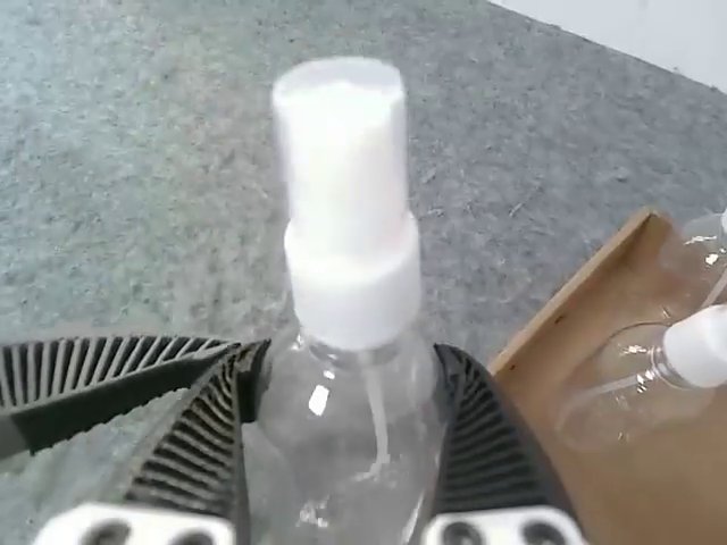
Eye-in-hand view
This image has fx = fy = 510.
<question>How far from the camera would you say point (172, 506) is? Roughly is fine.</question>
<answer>0.08 m</answer>
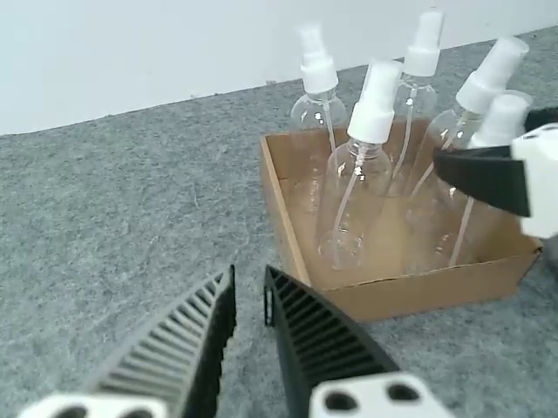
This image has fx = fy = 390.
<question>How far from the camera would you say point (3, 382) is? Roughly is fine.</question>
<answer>0.23 m</answer>
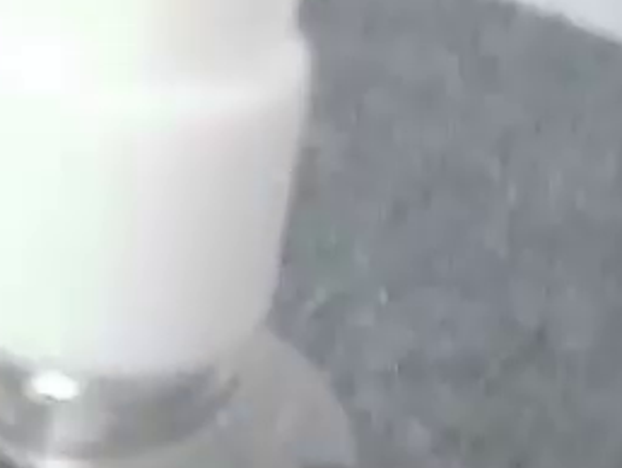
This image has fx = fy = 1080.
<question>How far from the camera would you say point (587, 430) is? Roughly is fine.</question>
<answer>0.39 m</answer>
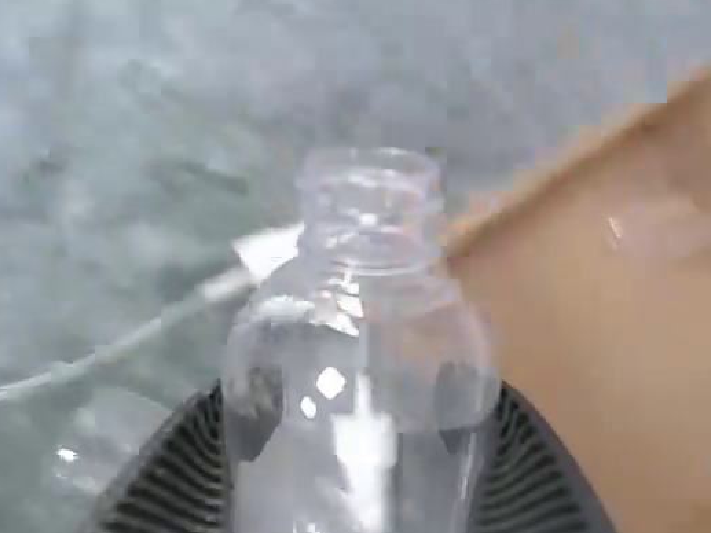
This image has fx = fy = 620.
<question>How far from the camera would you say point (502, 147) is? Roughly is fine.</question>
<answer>0.27 m</answer>
